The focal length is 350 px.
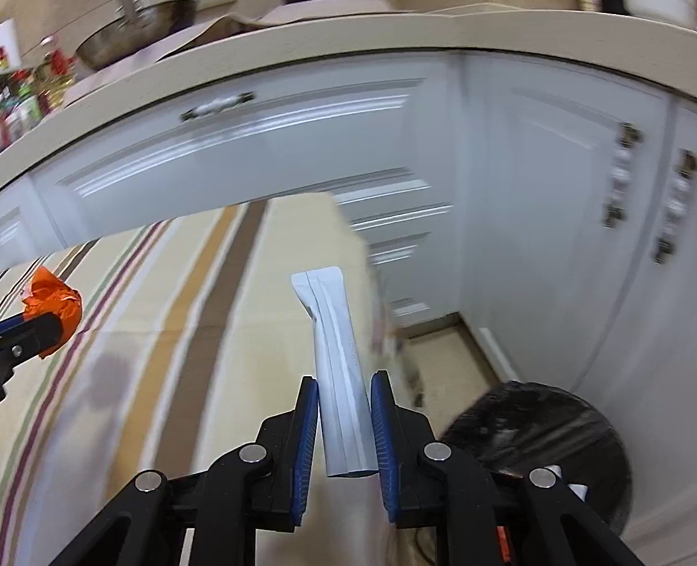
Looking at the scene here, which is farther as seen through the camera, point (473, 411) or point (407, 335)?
point (407, 335)

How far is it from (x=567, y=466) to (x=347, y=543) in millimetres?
390

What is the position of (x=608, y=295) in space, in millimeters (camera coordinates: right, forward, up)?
(325, 344, -11)

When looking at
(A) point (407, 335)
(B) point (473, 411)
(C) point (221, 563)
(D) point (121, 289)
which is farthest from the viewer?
(A) point (407, 335)

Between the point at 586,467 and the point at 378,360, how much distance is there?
35.8 centimetres

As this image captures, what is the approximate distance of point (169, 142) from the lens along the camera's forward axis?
474mm

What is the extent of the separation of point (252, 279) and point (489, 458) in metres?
0.382

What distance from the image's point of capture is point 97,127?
16.16 inches

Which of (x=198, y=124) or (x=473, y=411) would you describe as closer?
(x=473, y=411)

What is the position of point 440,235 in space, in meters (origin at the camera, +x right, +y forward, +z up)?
(0.197, 0.718, 0.102)

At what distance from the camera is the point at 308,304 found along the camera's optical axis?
5.71 inches

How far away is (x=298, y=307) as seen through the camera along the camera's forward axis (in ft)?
0.785

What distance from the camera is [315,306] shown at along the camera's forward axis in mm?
145

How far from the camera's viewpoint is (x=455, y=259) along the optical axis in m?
0.770

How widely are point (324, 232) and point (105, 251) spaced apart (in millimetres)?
310

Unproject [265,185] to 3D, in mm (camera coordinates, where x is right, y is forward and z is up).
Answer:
(-140, 564, 168)

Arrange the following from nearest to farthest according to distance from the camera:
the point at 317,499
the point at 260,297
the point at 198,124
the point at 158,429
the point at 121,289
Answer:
the point at 317,499
the point at 158,429
the point at 260,297
the point at 121,289
the point at 198,124

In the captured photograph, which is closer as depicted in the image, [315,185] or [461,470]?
[461,470]

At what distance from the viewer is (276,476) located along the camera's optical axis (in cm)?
7.0

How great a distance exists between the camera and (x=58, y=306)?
141 millimetres

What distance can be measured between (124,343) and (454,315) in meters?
0.816

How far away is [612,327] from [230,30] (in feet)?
2.357

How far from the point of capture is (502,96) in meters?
0.444
